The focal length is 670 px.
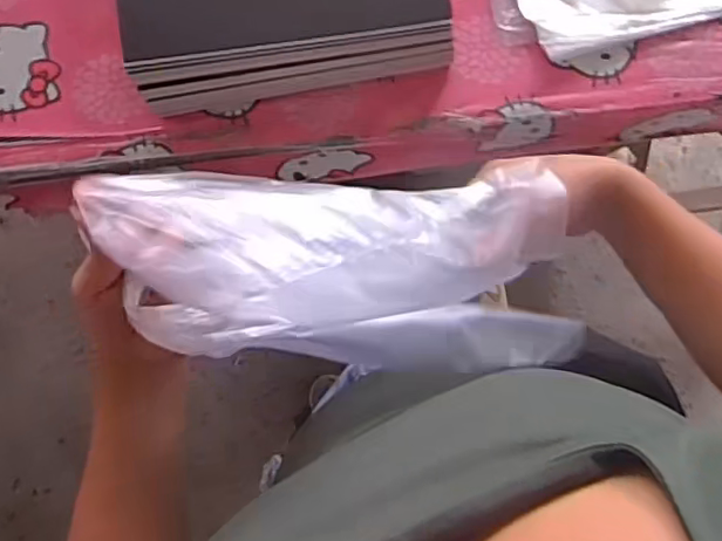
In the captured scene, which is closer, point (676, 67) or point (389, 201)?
point (389, 201)

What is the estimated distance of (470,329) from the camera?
1.331ft

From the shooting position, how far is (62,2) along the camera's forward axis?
22.78 inches

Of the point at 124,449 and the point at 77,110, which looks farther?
the point at 77,110

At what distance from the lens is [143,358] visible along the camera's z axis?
417 millimetres

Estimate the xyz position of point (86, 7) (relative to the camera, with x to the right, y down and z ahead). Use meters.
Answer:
(-0.237, -0.227, 0.580)

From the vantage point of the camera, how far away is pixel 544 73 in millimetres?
576

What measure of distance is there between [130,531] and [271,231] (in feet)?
0.775

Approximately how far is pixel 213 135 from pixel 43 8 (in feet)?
0.612

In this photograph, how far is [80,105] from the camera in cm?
56.9

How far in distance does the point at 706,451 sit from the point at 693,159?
1.411 meters

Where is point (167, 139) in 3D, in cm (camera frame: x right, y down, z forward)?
(-16.3, -11.0, 56.4)

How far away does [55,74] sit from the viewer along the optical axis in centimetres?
57.1

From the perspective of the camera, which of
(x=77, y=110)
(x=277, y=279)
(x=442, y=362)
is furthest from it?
(x=77, y=110)

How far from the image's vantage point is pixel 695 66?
57.9 cm

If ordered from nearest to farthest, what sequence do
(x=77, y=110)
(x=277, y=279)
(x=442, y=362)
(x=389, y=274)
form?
(x=277, y=279) → (x=389, y=274) → (x=442, y=362) → (x=77, y=110)

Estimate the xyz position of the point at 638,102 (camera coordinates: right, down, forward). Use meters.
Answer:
(0.234, -0.142, 0.567)

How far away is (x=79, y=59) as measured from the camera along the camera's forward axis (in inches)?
22.62

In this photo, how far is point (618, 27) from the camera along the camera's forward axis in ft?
1.876

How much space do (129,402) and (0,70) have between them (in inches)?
13.16

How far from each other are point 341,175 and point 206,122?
130mm

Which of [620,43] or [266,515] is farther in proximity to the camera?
[620,43]

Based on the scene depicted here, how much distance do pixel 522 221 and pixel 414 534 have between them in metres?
0.212
